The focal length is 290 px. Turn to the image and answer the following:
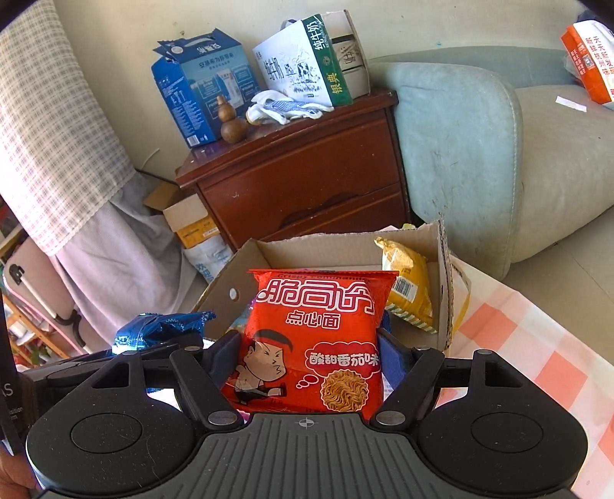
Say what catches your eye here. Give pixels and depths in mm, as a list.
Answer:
- red noodle snack packet [315,338]: 122 mm
- yellow packet [407,288]: 271 mm

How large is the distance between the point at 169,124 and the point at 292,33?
1.798 ft

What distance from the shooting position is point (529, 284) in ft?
1.946

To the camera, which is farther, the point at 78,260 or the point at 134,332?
the point at 78,260

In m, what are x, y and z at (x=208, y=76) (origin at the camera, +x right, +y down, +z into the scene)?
(-0.246, -0.466, 0.564)

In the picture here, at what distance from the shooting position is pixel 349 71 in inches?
18.43

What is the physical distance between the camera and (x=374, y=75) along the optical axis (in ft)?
1.724

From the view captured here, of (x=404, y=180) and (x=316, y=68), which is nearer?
(x=316, y=68)

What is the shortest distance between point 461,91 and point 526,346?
0.346 meters

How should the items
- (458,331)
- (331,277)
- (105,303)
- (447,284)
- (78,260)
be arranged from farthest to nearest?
(105,303) > (78,260) > (458,331) > (447,284) > (331,277)

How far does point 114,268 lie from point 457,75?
0.828 meters

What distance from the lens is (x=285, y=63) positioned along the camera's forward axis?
21.34 inches

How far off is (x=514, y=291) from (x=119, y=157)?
88.1 centimetres

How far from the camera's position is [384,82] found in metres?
0.505

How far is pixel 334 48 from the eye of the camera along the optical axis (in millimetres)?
432

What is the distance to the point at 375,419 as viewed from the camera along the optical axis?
5.7 centimetres

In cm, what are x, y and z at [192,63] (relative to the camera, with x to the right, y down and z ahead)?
(-27.7, -48.1, 51.9)

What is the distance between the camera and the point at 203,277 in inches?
33.49
